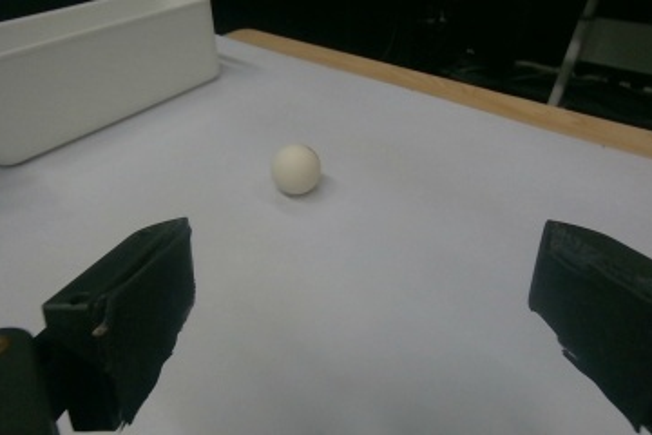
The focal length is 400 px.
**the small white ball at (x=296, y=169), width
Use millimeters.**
37 mm.

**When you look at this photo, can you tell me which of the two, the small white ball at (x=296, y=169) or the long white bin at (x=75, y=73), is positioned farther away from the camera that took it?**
The long white bin.

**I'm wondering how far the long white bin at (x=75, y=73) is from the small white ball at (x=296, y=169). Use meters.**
0.240 m.

